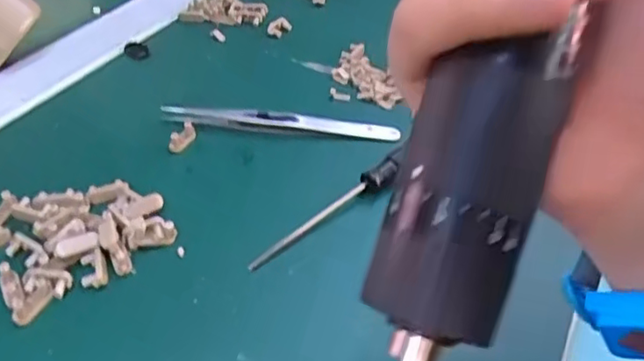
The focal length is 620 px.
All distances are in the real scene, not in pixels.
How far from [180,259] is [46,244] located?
0.057m

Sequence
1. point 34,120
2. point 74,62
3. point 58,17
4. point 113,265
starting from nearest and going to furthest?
point 113,265
point 34,120
point 74,62
point 58,17

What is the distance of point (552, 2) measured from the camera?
0.435 feet

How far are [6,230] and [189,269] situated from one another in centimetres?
8.3

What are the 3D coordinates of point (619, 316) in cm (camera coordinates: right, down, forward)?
(9.6, 4.4, 19.9)

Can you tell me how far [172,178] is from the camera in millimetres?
307

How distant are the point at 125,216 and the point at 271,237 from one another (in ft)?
0.218

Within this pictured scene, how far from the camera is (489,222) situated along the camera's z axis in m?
0.139

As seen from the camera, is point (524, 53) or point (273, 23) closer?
point (524, 53)

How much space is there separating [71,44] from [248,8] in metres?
0.121

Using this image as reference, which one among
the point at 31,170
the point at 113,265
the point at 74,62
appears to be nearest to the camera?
the point at 113,265

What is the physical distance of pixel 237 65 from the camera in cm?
39.4

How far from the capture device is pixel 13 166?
0.313m

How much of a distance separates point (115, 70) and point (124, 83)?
0.014 meters

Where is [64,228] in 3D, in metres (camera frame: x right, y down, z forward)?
(-0.113, 0.021, 0.271)

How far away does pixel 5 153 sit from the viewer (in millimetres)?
321

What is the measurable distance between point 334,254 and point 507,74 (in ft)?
0.480

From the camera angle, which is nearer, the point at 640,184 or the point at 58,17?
the point at 640,184

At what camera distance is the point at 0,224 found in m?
0.276

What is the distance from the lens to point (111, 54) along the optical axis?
394 mm

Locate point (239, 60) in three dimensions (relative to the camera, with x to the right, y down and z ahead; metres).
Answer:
(-0.053, -0.077, 0.397)

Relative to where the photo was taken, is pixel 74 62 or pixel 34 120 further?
pixel 74 62

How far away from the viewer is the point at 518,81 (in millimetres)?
144
